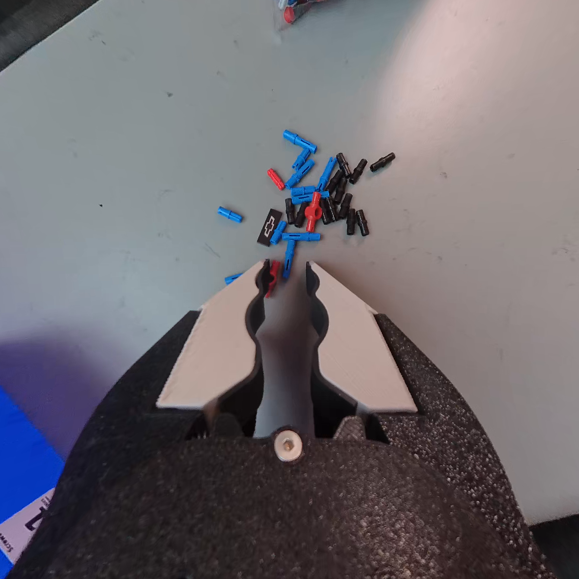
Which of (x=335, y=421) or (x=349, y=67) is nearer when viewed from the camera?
(x=335, y=421)

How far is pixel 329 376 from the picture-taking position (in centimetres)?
7.1

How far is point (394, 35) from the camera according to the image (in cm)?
16.7

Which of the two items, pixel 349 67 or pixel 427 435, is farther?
pixel 349 67

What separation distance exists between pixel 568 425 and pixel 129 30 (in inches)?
15.23

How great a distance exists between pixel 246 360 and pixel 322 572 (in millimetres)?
48

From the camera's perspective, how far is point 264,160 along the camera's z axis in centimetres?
16.4

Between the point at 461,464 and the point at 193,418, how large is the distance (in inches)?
2.43

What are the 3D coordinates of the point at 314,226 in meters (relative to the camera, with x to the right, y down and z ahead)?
(0.016, -0.040, 0.154)

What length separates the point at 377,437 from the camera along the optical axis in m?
0.06

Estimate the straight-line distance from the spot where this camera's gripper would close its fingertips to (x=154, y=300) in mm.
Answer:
91

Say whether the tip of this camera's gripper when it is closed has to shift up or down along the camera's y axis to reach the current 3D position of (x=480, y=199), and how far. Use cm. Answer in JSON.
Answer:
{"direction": "up", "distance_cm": 4.2}

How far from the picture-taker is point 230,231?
161mm

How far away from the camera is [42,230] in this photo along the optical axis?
16.7 centimetres

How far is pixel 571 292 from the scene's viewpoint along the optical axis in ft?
0.48

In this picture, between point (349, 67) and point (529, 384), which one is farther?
point (349, 67)

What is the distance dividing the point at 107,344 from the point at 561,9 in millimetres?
372

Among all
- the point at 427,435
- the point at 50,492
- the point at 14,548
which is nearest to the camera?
the point at 427,435

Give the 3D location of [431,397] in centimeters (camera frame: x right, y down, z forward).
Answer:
(3.9, 2.9, 6.6)

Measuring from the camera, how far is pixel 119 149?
0.17m

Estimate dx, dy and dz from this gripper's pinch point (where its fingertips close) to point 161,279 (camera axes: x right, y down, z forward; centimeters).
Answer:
(-8.4, 0.8, 0.7)

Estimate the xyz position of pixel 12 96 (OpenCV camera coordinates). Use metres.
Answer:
(-0.202, -0.141, 0.177)

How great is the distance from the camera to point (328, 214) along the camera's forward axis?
15.4cm

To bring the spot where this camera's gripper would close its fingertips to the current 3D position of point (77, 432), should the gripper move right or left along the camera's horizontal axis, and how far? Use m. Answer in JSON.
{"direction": "left", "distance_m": 0.133}

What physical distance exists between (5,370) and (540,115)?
0.38 metres

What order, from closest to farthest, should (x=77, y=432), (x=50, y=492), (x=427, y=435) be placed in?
1. (x=427, y=435)
2. (x=50, y=492)
3. (x=77, y=432)

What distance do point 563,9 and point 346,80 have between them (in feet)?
0.49
